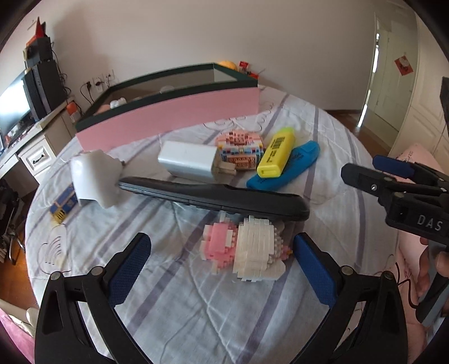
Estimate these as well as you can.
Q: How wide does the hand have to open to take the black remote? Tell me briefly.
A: About 1.8 cm across.
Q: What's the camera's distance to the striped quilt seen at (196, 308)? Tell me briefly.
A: Estimated at 8.5 cm.
